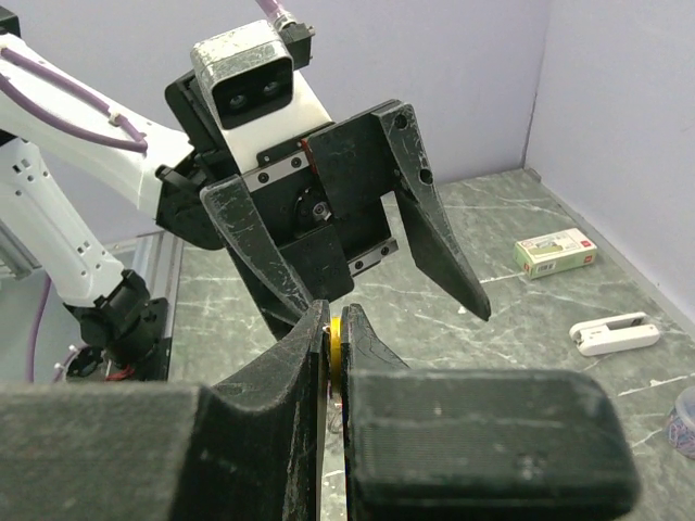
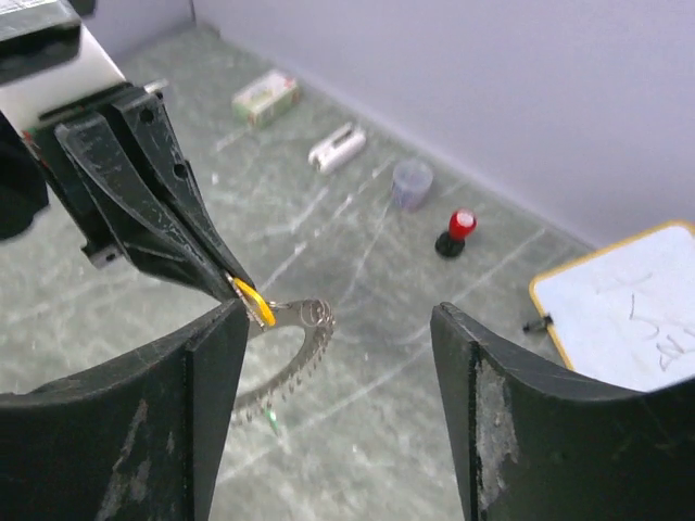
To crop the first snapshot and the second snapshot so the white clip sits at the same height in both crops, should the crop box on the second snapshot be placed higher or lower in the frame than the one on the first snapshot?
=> higher
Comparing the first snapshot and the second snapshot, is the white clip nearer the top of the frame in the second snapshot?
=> yes
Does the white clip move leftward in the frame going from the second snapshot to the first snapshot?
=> no
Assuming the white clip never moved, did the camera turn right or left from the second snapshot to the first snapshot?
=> left
